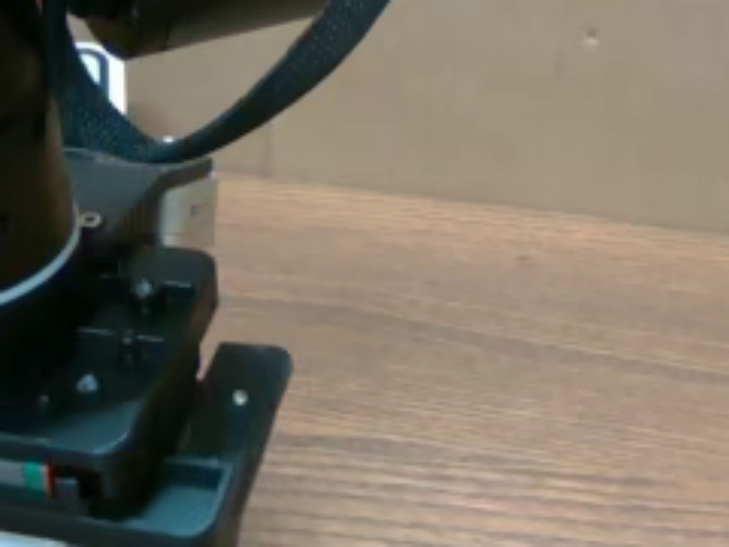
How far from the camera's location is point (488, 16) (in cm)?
58.4

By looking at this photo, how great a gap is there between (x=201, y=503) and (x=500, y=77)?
0.447 m

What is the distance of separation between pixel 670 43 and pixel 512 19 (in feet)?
0.307

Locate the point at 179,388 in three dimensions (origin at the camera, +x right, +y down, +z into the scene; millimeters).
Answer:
(-40, 24, 214)

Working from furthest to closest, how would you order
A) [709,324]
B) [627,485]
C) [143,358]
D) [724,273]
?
[724,273]
[709,324]
[627,485]
[143,358]

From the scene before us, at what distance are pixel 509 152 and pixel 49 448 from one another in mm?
471

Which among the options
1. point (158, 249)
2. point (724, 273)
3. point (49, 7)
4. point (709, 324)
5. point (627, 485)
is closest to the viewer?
point (49, 7)

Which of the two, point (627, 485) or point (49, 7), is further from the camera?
point (627, 485)

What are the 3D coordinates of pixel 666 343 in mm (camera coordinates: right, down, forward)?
(154, 35, 499)

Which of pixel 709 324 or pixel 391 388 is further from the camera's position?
pixel 709 324

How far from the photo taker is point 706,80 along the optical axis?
1.889 feet

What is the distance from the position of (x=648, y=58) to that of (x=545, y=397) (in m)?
0.239

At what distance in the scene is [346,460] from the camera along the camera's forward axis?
405 mm

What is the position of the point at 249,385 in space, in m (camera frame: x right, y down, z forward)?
(-0.027, 0.026, 0.234)

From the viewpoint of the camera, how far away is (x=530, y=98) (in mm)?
602

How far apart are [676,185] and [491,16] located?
157mm

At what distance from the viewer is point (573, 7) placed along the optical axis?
0.571 meters

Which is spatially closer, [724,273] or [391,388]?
[391,388]

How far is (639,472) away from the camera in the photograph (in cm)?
40.8

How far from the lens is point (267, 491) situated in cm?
38.6

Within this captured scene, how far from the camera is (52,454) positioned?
0.620 feet

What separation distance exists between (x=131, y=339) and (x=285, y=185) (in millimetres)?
445

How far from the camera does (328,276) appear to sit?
0.540 meters
